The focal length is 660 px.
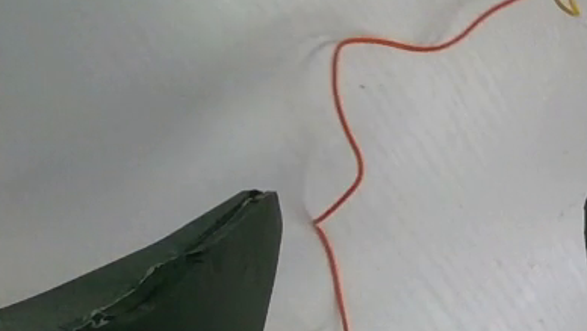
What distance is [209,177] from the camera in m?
0.244

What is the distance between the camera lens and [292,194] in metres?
0.252

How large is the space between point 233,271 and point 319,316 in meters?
0.155

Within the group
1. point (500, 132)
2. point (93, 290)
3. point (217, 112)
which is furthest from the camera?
point (500, 132)

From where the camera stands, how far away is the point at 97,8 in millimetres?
222

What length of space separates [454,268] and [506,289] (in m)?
0.029

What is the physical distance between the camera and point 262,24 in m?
0.232

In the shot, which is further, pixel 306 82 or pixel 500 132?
pixel 500 132

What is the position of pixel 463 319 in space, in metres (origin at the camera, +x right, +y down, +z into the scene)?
(0.074, 0.068, 0.283)

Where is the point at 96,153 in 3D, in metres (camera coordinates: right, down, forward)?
(-0.064, -0.005, 0.235)

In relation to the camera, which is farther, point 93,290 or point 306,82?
point 306,82

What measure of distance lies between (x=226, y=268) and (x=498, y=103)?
0.173 metres

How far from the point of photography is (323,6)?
0.234 m

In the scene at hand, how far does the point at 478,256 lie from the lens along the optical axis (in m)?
0.276

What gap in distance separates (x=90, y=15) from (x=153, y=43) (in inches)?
0.79

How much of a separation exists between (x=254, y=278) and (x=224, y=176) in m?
0.114

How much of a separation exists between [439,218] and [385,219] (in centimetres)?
2.4

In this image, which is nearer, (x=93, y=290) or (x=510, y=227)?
(x=93, y=290)

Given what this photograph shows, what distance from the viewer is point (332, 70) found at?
0.241 metres

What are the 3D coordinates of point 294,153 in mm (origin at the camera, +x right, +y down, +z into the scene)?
(1, -5, 247)

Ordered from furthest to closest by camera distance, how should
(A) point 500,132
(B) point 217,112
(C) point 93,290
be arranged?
1. (A) point 500,132
2. (B) point 217,112
3. (C) point 93,290

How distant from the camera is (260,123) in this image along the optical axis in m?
0.242

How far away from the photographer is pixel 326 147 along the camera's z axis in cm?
24.9
